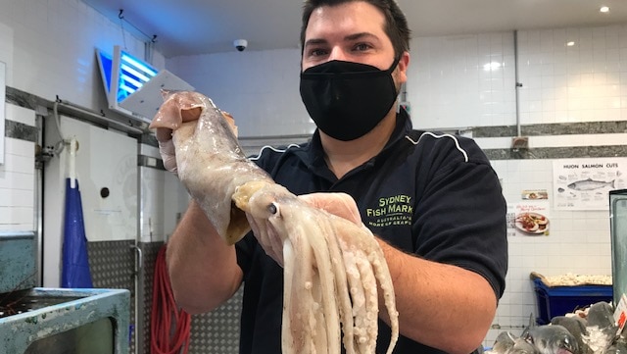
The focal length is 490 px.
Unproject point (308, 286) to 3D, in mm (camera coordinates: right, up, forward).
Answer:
(-7, -140, 625)

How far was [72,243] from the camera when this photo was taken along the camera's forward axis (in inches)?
146

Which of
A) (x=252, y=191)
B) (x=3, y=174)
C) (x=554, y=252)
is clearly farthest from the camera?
(x=554, y=252)

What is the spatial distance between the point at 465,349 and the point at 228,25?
443cm

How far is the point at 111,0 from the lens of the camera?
4.19 m

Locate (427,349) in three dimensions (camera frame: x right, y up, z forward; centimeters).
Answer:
(27, -41, 117)

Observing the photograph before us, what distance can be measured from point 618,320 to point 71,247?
3610 millimetres

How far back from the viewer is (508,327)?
498 centimetres

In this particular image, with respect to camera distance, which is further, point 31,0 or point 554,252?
point 554,252

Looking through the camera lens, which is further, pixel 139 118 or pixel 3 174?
pixel 139 118

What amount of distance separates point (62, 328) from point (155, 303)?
12.5 ft

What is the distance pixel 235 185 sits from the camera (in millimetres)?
780

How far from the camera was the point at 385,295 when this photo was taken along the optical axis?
2.19 feet

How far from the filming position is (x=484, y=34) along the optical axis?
17.1 feet

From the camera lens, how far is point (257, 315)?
134cm

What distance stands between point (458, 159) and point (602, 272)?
452 cm

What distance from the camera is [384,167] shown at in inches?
54.7

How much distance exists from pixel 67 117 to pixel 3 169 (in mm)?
736

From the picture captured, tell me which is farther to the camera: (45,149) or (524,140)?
(524,140)

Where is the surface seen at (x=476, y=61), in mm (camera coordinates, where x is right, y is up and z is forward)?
(1732, 1228, 5211)

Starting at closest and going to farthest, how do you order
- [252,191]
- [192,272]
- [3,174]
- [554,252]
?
[252,191] < [192,272] < [3,174] < [554,252]

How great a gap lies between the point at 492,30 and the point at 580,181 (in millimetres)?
1794

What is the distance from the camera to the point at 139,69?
14.9 ft
